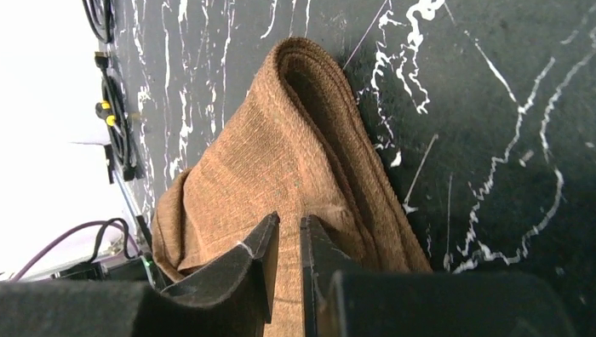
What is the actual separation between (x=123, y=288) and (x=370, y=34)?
108 mm

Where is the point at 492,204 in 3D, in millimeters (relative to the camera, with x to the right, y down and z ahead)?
(51, 9, 95)

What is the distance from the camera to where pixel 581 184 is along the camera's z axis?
3.03 inches

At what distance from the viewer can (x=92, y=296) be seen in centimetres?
3.3

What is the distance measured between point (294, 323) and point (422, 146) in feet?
0.37

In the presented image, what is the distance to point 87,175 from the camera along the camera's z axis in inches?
27.59

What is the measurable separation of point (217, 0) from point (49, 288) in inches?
7.87

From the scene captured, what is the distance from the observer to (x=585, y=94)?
7.4 cm

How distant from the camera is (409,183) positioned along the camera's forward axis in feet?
0.38

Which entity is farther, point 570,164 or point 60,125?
point 60,125

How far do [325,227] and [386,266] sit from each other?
1.01 inches

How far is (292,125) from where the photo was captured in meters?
0.13

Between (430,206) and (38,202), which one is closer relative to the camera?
(430,206)

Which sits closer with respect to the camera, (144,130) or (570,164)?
(570,164)

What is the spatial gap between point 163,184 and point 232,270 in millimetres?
336

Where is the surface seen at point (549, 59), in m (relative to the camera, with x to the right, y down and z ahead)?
(0.054, -0.023, 0.078)

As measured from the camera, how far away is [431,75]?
10.3 cm

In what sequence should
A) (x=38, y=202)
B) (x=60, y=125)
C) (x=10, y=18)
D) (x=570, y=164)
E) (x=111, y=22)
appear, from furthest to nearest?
(x=38, y=202), (x=60, y=125), (x=10, y=18), (x=111, y=22), (x=570, y=164)

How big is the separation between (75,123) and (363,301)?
2.357 ft

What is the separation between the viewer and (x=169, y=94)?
0.31 m

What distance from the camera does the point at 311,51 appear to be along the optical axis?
5.15 inches

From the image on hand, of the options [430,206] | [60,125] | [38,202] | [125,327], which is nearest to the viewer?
[125,327]

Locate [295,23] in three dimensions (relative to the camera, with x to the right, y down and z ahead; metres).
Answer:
(-0.001, -0.058, 0.150)
